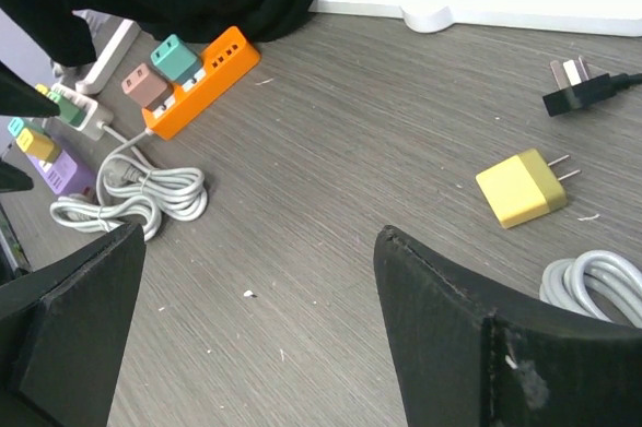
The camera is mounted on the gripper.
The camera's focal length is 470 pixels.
**Question:** Imagine showing someone this image flipped left-to-right; which object would they see farther right, the green plug near (76, 115) or the teal plug near (176, 61)?
**Answer:** the green plug

**Question:** A hand sweeping in sideways from the left side of the frame would come level with which one first, the green plug near (76, 115) or the orange power strip?
**Answer:** the green plug

**Question:** Which way, left or right, should you tell someone standing in front of the camera and facing it to turn so the teal plug near (176, 61) is straight ahead?
**Answer:** right

